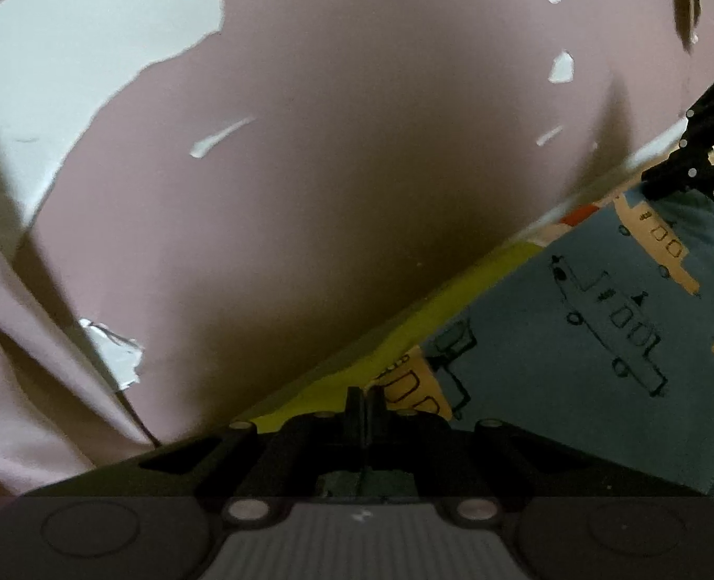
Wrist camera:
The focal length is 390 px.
1. Give me the depth of pixel <325, 571>. Give it in cm. Number only.
4.2
2. How far from the camera would you say pixel <126, 501> is, in cm? Number only.
5.2
3. How far are pixel <640, 496> and pixel <608, 480> from each other, in cm? Number only.
0.8
